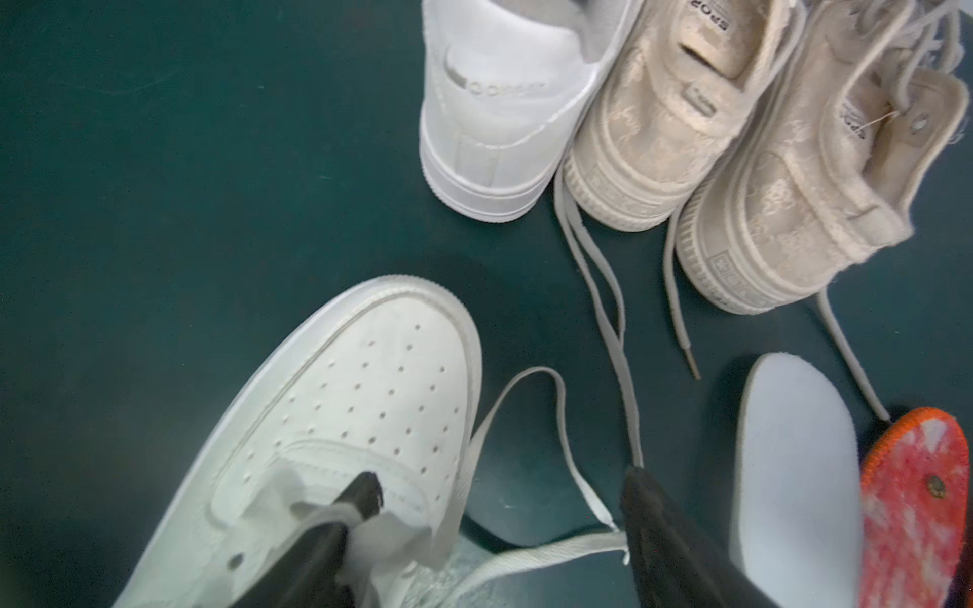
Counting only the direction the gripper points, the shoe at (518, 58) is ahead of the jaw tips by 60 mm.
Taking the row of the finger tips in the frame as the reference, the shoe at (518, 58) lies above it.
